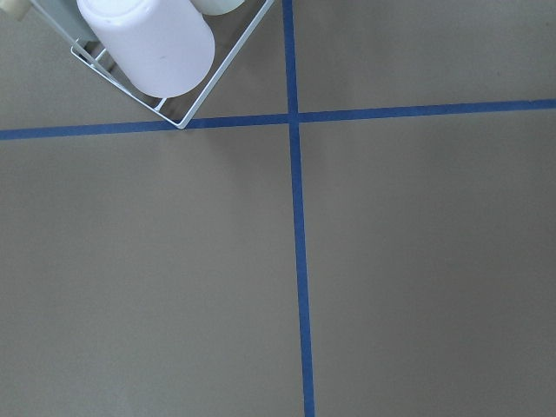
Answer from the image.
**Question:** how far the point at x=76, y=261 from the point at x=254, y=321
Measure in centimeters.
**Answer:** 18.4cm

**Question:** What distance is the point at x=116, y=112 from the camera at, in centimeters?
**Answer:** 40.2cm

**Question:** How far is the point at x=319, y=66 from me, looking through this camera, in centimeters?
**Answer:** 40.1cm

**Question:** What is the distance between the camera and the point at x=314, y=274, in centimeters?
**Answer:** 39.2cm

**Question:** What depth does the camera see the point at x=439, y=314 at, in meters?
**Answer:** 0.389m

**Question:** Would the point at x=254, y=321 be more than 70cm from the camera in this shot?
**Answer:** No

